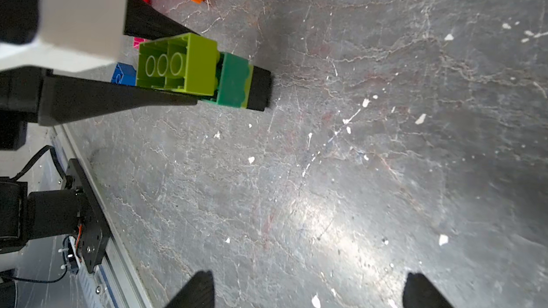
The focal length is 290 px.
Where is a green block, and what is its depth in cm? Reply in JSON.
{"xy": [222, 76], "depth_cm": 19.7}
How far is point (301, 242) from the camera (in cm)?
21.2
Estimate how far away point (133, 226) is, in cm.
36.5
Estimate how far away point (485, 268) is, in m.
0.15
